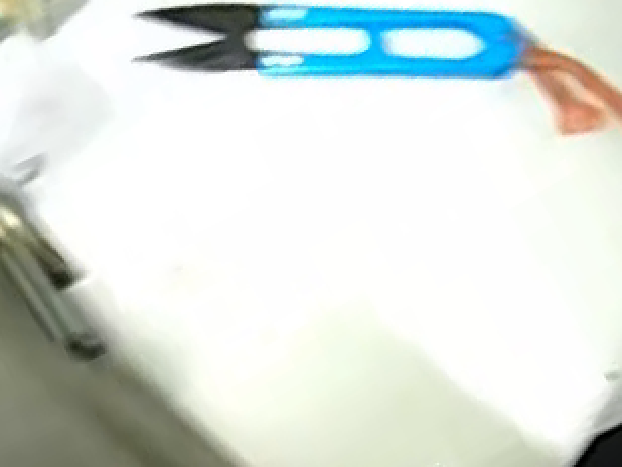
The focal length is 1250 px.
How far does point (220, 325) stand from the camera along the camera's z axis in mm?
315

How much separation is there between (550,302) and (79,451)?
0.171 metres

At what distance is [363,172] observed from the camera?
326mm

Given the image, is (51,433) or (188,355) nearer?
(51,433)

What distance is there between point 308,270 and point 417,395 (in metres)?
0.041

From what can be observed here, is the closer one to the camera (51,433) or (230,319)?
(51,433)

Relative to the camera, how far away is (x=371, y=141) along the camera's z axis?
1.079 feet

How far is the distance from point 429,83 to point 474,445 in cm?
9.5

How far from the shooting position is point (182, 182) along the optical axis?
0.328 metres

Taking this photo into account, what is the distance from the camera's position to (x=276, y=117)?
332mm

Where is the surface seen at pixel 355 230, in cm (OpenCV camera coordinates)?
(1.1, -0.1, 32.1)

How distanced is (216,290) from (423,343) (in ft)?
0.176

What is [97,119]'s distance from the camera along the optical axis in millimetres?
333

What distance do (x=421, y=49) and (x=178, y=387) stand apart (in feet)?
0.364

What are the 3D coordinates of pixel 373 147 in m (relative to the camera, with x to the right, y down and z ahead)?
(0.016, -0.023, 0.328)

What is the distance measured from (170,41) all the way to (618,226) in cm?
12.9

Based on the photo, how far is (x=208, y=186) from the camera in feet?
1.076

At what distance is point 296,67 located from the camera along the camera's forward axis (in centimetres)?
33.7

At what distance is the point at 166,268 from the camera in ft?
1.049

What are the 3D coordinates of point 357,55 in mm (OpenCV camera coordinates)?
(13, -48, 336)

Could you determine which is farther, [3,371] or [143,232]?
[143,232]
